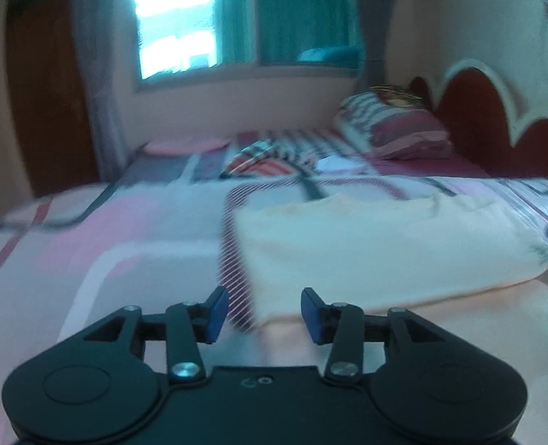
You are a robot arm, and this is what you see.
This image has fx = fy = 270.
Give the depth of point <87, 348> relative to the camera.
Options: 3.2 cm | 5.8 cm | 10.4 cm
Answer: 5.8 cm
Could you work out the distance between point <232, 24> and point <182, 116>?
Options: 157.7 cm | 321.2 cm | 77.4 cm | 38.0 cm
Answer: 77.4 cm
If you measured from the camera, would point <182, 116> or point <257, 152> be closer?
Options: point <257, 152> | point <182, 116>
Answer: point <257, 152>
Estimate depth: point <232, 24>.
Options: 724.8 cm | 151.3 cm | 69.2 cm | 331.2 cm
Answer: 151.3 cm
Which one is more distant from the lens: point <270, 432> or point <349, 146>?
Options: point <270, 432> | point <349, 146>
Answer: point <349, 146>
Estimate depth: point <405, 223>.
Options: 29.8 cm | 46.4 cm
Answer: 29.8 cm
